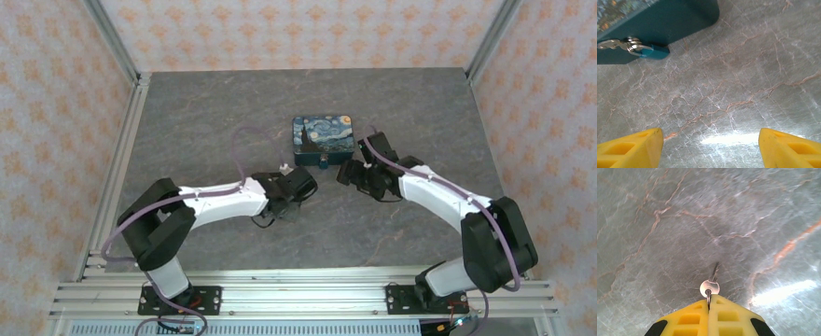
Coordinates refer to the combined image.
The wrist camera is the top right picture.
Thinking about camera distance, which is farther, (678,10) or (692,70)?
(692,70)

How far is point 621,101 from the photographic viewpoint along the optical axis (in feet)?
0.72

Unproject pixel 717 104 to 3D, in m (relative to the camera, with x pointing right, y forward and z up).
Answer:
(0.008, 0.154, -0.024)

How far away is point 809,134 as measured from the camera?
0.399ft

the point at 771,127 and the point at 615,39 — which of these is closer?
the point at 615,39

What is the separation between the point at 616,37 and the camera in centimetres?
11.1

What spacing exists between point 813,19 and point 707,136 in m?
0.15

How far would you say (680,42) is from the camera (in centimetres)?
16.2

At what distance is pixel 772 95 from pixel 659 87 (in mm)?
139

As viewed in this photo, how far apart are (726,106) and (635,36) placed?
11.2 centimetres

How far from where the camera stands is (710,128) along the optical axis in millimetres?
161

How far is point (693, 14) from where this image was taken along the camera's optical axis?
11.1 centimetres

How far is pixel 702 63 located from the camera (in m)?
0.15

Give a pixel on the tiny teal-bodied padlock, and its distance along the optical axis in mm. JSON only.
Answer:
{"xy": [654, 52], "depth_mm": 152}

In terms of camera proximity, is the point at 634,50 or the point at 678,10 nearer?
the point at 678,10

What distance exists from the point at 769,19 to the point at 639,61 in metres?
0.17

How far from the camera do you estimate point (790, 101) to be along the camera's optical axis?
124 mm

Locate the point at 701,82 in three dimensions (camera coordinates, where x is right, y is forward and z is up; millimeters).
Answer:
(-10, 158, 0)
